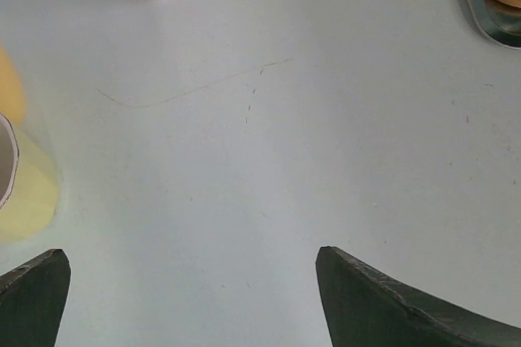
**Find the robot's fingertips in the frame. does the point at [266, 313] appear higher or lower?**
lower

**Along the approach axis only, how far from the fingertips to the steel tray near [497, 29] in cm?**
26

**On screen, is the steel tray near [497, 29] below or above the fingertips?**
above

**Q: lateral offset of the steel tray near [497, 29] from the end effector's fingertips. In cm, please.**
26 to the right

